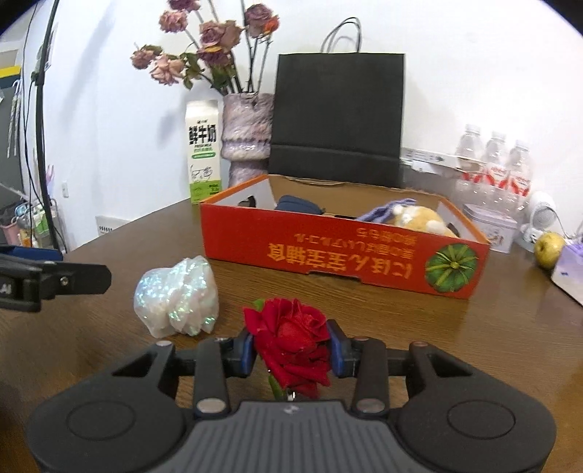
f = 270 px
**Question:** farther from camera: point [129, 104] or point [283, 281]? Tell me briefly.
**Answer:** point [129, 104]

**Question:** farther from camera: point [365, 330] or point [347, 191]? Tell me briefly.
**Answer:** point [347, 191]

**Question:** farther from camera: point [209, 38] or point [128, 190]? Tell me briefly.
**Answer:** point [128, 190]

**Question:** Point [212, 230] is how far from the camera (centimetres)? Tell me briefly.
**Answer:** About 30.9 cm.

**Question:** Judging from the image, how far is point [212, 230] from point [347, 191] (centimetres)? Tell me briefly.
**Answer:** Around 26.4 cm, point to point.

